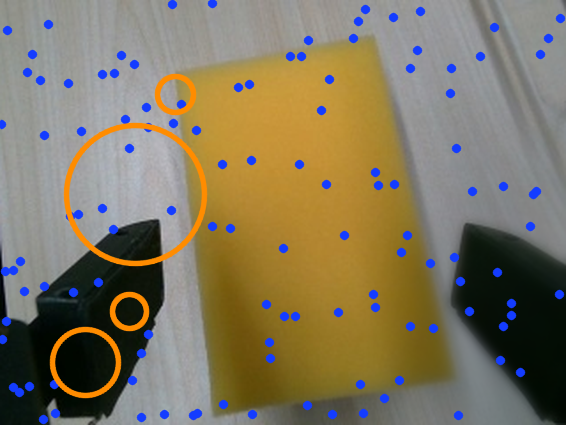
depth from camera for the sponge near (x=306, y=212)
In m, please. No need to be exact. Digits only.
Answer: 0.12
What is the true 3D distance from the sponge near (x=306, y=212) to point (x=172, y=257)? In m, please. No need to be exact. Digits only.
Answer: 0.07
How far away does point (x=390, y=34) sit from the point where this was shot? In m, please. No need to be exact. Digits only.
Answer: 0.16
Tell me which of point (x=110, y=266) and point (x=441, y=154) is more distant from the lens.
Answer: point (x=441, y=154)
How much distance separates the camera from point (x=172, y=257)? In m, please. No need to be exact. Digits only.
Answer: 0.15
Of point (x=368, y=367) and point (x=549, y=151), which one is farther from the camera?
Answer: point (x=549, y=151)
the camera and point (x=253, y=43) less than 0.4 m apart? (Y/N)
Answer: Y.
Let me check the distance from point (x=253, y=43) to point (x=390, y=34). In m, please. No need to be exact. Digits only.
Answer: 0.06
